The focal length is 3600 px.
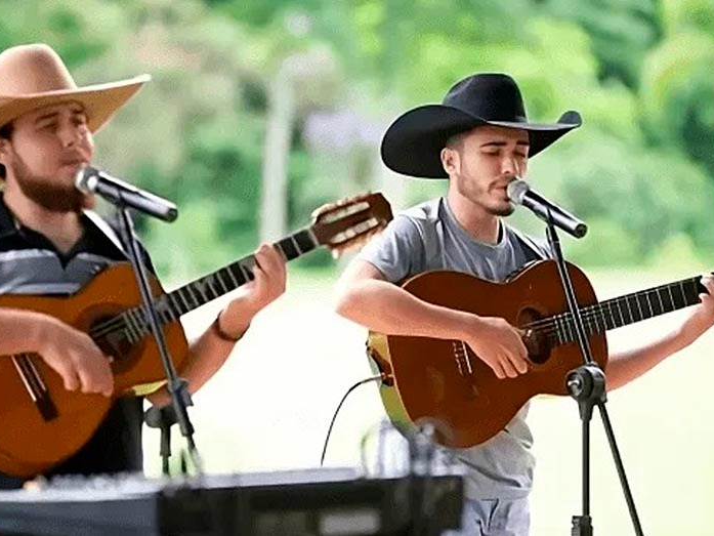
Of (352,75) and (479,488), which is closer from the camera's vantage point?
(479,488)

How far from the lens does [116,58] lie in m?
9.03

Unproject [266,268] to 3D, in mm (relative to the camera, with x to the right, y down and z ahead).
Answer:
(-165, 0, 6581)

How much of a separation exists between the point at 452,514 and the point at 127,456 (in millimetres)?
2143

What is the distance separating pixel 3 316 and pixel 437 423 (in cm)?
96

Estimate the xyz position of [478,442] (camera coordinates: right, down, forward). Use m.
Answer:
(0.23, 0.33, 6.78)

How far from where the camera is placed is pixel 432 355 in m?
6.88

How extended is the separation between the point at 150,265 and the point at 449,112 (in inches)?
34.8

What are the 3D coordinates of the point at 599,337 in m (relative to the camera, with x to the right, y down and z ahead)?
(0.47, 0.14, 7.02)

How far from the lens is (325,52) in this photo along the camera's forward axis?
897 centimetres

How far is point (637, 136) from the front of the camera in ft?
28.9

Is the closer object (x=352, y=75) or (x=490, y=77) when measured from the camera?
(x=490, y=77)

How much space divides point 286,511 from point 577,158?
15.0 ft

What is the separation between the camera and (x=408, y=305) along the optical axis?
21.9 ft

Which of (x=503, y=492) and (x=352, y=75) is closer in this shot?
(x=503, y=492)

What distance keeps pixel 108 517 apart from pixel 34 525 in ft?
0.46

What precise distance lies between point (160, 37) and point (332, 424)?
1.66m

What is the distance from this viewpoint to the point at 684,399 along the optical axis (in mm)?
8482

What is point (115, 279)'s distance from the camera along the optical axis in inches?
257

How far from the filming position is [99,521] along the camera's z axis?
415cm

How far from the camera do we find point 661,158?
8.86m
